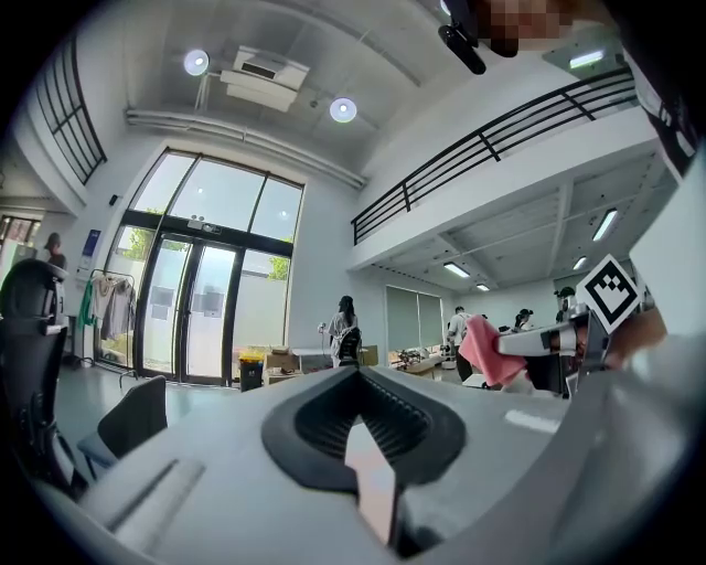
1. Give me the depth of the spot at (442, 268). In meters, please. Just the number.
3.91
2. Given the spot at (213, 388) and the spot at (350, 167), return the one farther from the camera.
spot at (350, 167)
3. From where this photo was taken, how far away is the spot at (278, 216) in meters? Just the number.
3.07
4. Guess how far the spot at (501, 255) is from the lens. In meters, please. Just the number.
3.03
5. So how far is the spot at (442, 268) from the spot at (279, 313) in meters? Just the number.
3.80
